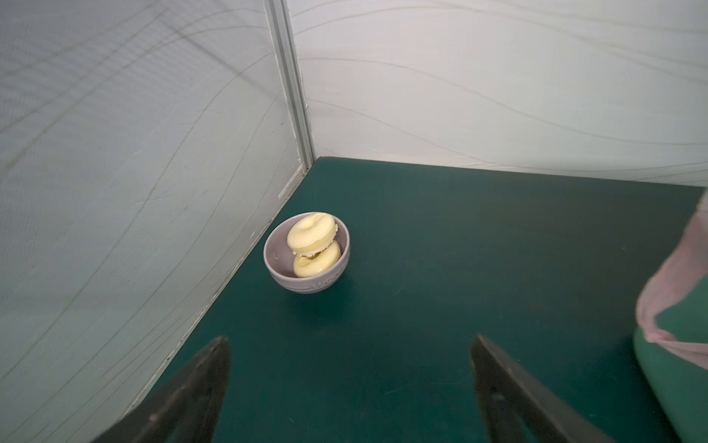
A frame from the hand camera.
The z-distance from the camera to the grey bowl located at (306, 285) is 29.2 cm.
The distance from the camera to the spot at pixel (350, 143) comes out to 56.9 cm.
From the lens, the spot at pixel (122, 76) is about 29.1 cm away.
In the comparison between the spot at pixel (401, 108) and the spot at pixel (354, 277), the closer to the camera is the spot at pixel (354, 277).
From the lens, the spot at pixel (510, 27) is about 37.2 cm away.
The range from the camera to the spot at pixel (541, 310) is 29.5 cm.
